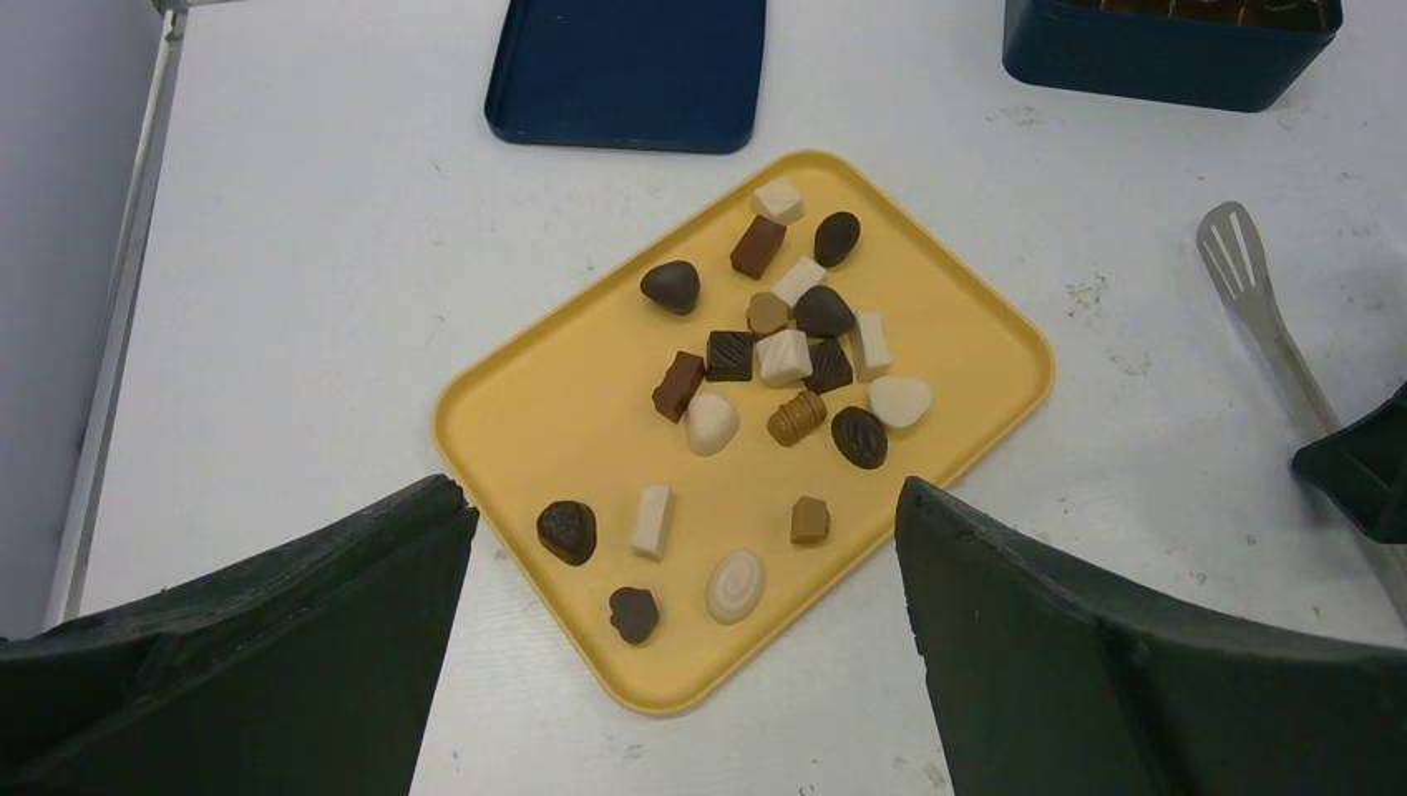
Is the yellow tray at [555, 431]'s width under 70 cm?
yes
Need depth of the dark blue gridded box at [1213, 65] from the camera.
approximately 45.6 cm
